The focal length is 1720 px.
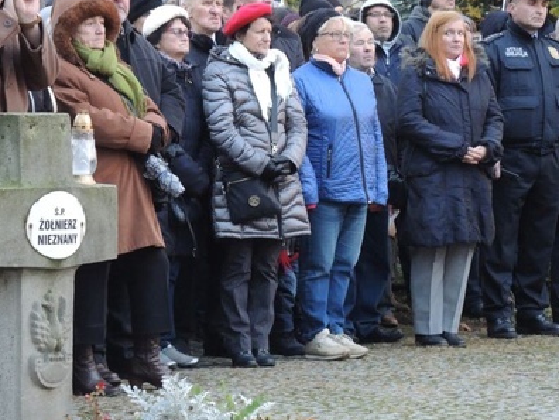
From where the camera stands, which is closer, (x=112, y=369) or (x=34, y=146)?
(x=34, y=146)

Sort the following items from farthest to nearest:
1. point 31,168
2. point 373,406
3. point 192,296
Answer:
point 192,296 → point 373,406 → point 31,168

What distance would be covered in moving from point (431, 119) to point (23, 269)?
641 cm

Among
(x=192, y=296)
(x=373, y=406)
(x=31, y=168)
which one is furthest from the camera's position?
(x=192, y=296)

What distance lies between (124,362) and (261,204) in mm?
1424

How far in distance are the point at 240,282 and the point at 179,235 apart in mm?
489

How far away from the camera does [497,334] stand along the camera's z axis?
12590 mm

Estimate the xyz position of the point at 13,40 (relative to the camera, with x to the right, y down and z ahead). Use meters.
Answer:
(-1.09, -0.69, 7.00)

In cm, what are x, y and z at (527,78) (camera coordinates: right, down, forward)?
(179, -95, 1253)

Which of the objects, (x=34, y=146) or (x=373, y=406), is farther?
(x=373, y=406)

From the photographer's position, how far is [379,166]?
11670mm

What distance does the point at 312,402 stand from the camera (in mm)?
9224

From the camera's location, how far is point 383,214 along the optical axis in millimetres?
12242

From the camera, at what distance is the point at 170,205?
10.2 metres

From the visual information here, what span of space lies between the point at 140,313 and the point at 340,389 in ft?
4.05

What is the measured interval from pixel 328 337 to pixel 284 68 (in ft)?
6.07

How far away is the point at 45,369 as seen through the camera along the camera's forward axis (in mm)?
5949

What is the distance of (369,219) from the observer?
12302mm

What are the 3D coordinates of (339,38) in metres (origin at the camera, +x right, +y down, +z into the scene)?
(0.40, -1.14, 11.52)

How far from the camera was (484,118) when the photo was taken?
39.7ft

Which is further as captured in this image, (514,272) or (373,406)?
(514,272)

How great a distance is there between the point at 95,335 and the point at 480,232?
3640 mm

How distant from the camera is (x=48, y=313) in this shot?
5953mm
